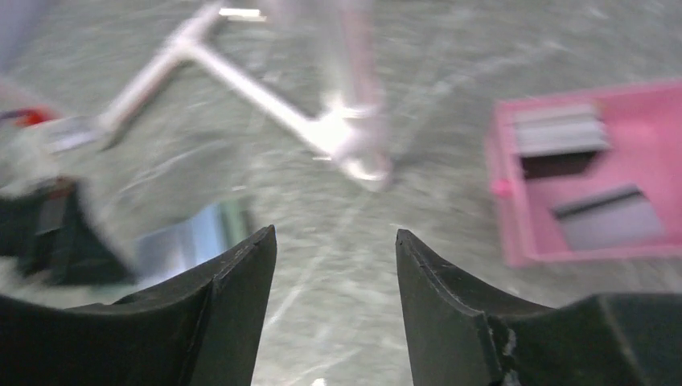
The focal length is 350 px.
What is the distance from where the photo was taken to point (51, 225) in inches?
11.87

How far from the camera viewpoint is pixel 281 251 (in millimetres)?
400

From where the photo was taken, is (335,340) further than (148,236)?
No

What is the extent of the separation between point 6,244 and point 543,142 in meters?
0.472

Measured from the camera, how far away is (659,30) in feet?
1.294

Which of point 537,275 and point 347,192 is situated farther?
point 347,192

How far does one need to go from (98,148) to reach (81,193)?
0.721ft

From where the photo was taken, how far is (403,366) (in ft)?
1.118

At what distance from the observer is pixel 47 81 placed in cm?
56.2

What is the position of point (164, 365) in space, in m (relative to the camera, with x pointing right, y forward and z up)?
(-0.032, 0.061, -0.031)

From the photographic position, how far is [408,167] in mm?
402

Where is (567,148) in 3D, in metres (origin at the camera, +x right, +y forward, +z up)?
(0.203, 0.319, 0.040)

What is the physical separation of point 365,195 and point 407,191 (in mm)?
48

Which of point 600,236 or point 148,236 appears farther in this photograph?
point 148,236

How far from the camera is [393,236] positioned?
38.1 cm

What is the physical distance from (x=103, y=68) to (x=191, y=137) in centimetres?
22.4

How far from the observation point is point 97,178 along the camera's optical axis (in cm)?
48.2

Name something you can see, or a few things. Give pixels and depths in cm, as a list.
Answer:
- tray (507, 193): 33.5 cm
- grey credit card (559, 129): 32.5 cm
